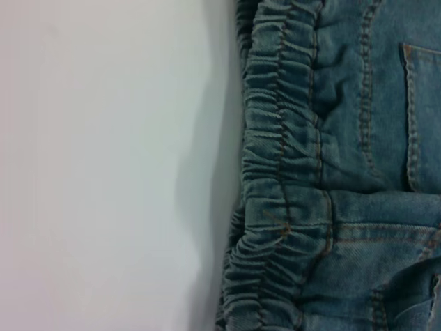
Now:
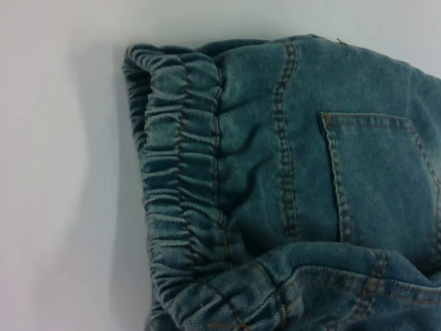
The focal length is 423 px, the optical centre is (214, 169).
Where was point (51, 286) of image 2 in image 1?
[170, 156]
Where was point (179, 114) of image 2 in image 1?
[283, 24]
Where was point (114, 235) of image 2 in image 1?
[219, 125]
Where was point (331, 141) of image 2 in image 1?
[409, 71]
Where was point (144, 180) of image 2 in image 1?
[246, 81]
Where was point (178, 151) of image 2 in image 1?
[278, 58]
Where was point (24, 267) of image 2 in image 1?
[152, 137]
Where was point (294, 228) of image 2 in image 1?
[367, 146]
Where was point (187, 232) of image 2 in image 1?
[281, 126]
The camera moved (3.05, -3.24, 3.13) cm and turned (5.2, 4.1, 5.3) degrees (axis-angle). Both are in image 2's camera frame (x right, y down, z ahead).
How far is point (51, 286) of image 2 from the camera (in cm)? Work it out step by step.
In image 1: (170, 156)
Lens distortion: small
Corrected for the turn = (170, 156) rotated by (-5.2, -4.1, -5.3) degrees = (140, 200)
Shift in x = 140 - 51 = 89 px
Pixels from centre = 140 - 214 = -74 px
Depth = (focal length * move right - pixels from centre * move ahead) / shift = (423 * 3.05 - (-74) * 3.13) / 89 = (1290.15 - (-231.62)) / 89 = 1521.77 / 89 = 17.1 cm
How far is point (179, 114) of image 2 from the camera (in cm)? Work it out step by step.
In image 1: (283, 24)
Lens distortion: small
Corrected for the turn = (283, 24) rotated by (-5.2, -4.1, -5.3) degrees = (239, 63)
Shift in x = 239 - 179 = 60 px
Pixels from centre = 239 - 214 = 25 px
Depth = (focal length * move right - pixels from centre * move ahead) / shift = (423 * 3.05 - 25 * 3.13) / 60 = (1290.15 - 78.25) / 60 = 1211.9 / 60 = 20.2 cm
